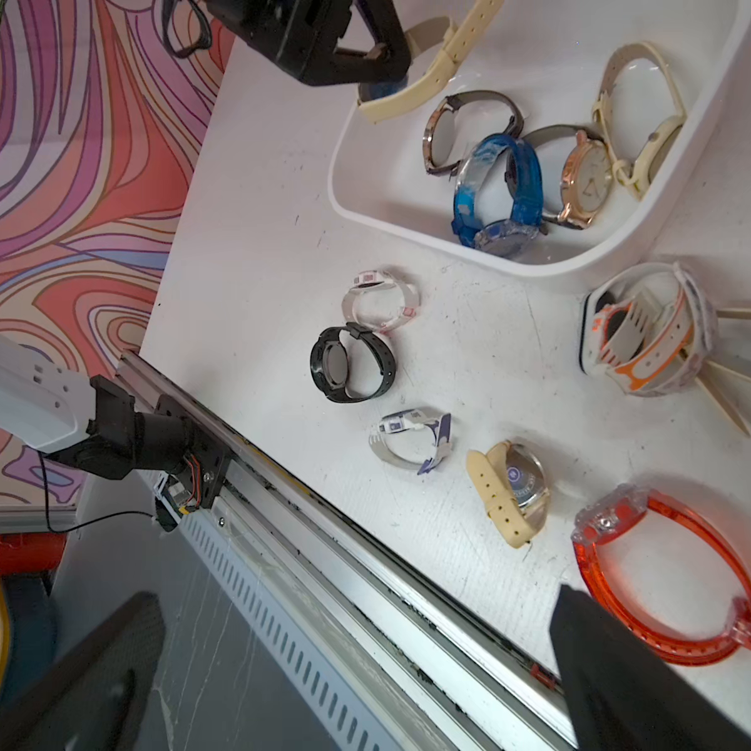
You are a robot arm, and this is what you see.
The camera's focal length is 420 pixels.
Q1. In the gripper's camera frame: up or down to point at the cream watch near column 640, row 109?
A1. up

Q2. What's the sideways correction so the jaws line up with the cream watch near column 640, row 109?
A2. right 16.6cm

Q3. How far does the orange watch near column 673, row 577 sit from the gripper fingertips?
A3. ~19.8cm

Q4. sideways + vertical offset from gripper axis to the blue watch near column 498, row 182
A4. right 9.6cm; up 6.7cm

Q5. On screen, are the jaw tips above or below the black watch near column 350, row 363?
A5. below

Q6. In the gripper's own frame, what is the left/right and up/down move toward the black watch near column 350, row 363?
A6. left 1.8cm; down 7.3cm

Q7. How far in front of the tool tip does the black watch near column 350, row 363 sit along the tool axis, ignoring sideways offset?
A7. ~28.2cm

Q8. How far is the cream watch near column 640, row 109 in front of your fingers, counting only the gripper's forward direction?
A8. ~24.0cm

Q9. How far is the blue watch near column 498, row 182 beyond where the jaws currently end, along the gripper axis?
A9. ~28.4cm

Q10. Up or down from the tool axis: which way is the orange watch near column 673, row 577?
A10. down

